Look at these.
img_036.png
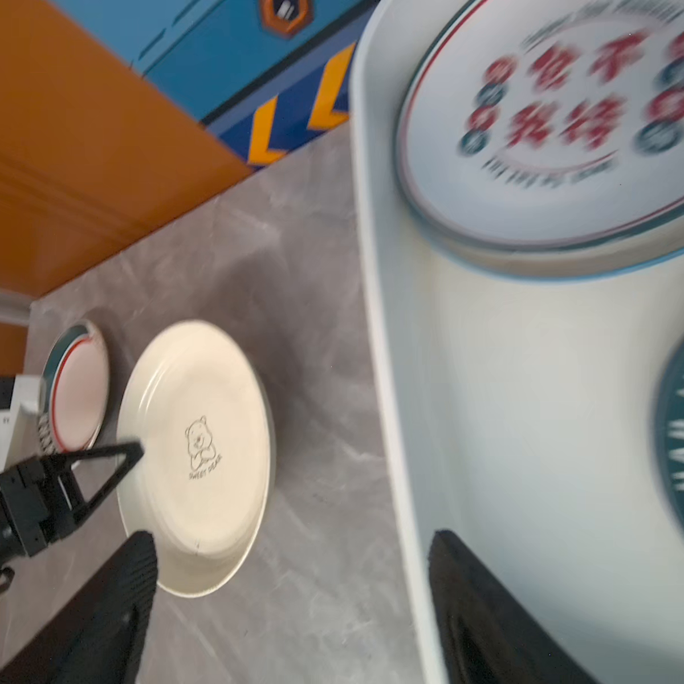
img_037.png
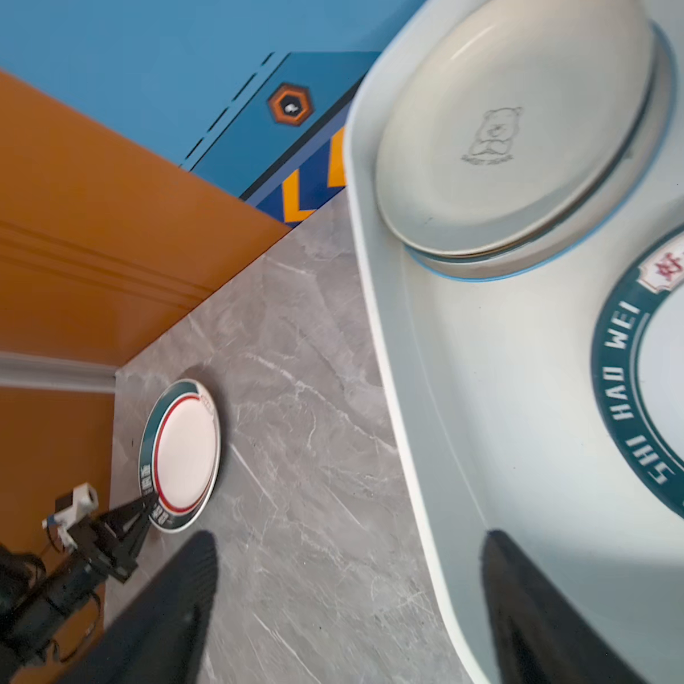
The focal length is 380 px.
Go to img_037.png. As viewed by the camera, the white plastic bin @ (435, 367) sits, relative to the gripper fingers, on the right.
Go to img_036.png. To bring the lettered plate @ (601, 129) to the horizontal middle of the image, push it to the left.
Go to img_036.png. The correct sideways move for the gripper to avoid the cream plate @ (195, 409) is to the right.
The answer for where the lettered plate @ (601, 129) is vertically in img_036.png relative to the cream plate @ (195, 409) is up.
